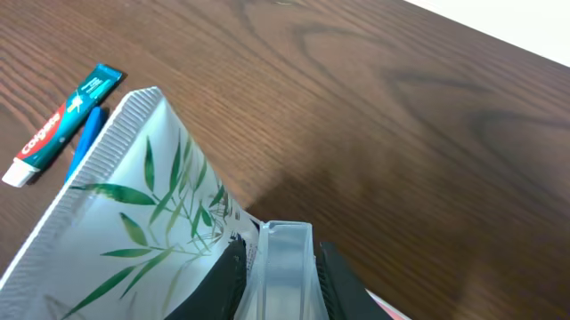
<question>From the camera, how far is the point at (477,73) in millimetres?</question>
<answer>Along the camera's viewing axis, the point at (477,73) is 289 mm out.</answer>
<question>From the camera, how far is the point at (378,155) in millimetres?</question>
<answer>Along the camera's viewing axis, the point at (378,155) is 269 mm out.</answer>
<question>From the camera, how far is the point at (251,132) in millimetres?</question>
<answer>Along the camera's viewing axis, the point at (251,132) is 284 mm out.</answer>
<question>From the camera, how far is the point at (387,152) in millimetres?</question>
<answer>Along the camera's viewing axis, the point at (387,152) is 269 mm out.</answer>
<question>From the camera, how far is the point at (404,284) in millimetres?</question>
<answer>Along the camera's viewing axis, the point at (404,284) is 232 mm out.</answer>
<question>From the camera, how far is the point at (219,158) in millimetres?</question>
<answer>Along the camera's viewing axis, the point at (219,158) is 276 mm out.</answer>
